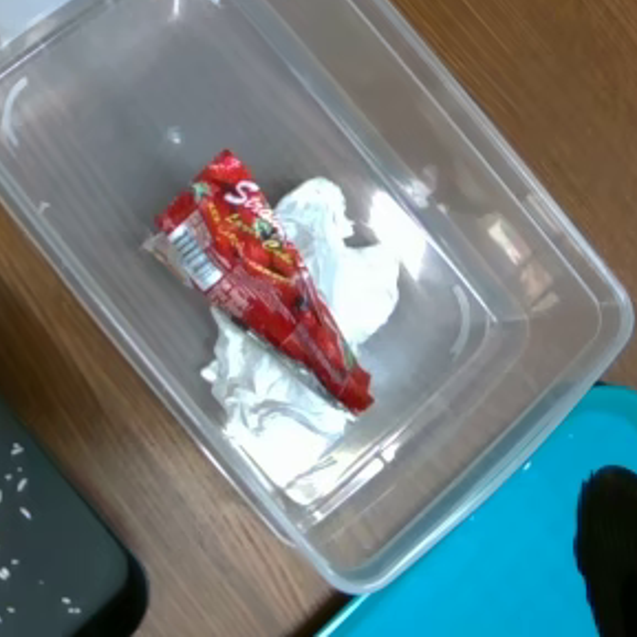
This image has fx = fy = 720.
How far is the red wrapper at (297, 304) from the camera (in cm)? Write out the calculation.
Real span ~ 12.4 cm
Edge pixels: (185, 192), (369, 376)
Span in pixels = sqrt((369 - 185)**2 + (376 - 192)**2) = 260 px
Depth = focal length * real span / span in pixels = 720 * 12.4 / 260 = 34.3 cm
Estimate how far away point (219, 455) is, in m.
0.309
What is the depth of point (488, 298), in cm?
41.7
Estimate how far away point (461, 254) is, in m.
0.417
